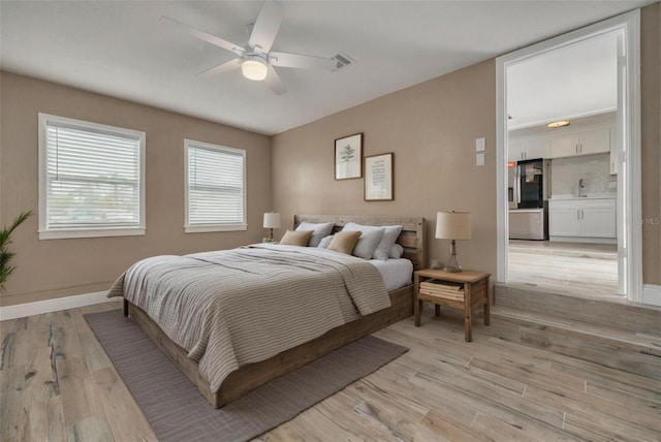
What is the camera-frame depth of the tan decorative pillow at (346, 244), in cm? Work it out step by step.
Edges: (328, 249), (361, 231)
Real size parallel to the image plane: about 43.4 cm
Size in the image = sqrt((361 - 328)^2 + (249 - 231)^2) = 38 px
Focal length: about 290 px
Depth = focal length * real size / size in the image = 290 * 43.4 / 38 = 331.2 cm
